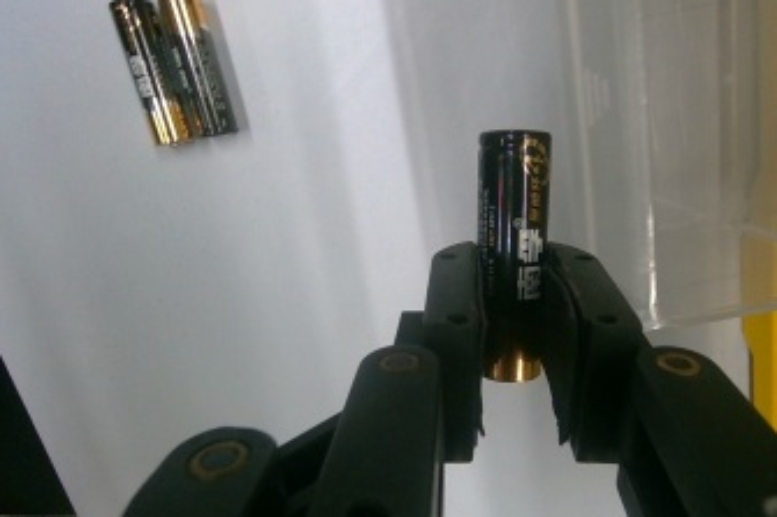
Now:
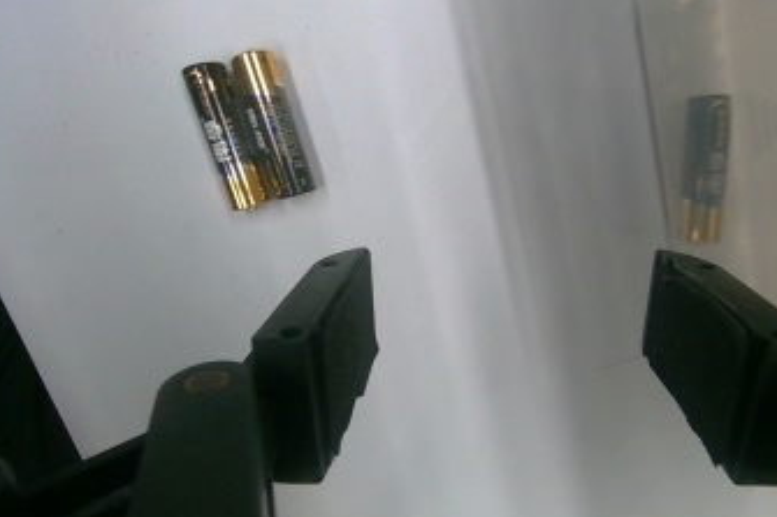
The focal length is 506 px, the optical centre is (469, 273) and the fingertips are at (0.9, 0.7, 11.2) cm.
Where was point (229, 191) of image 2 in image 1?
[153, 126]
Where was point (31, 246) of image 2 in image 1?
out of view
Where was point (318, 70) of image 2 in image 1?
[246, 17]
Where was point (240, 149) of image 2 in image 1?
[164, 86]
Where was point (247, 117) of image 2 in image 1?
[172, 56]
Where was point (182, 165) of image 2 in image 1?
[110, 97]
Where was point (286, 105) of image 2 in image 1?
[211, 48]
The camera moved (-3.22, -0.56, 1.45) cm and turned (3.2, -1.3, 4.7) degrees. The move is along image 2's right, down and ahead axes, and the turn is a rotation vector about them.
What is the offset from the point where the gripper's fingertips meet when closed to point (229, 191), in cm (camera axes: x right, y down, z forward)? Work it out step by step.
In image 1: (153, 126)
Lens distortion: small
Corrected for the turn = (153, 126) rotated by (-3.2, 1.3, -4.7) degrees = (163, 183)
Disparity in x = 163 − 229 = -66 px
Pixels from centre = 163 − 469 = -306 px
Depth = (focal length × move right − pixels from centre × move ahead) ÷ disparity = (506 × (-3.22) − (-306) × 1.45) ÷ (-66) = (-1629.32 − (-443.7)) ÷ (-66) = -1185.62 ÷ (-66) = 18.0 cm
Right of the camera = (x − centre x) × depth ÷ focal length = (229 − 469) × 18.0 ÷ 506 = -8.5 cm
Down from the camera = (y − centre y) × depth ÷ focal length = (191 − 273) × 18.0 ÷ 506 = -2.9 cm
Offset = (right, down, depth) − fingertips = (-8.5, -2.9, 18.0) − (0.9, 0.7, 11.2) = (-9.4, -3.6, 6.8) cm
Would closing now pinch that exact spot? no
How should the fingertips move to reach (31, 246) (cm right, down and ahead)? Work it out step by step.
In image 1: out of view, so can't triangulate
Estimated depth ≈ 18.0 cm
Right of the camera ≈ -15.8 cm
Down from the camera ≈ -0.9 cm
Offset = (right, down, depth) − fingertips = (-15.8, -0.9, 18.0) − (0.9, 0.7, 11.2) = (-16.7, -1.6, 6.8) cm
Would closing now pinch that exact spot? no
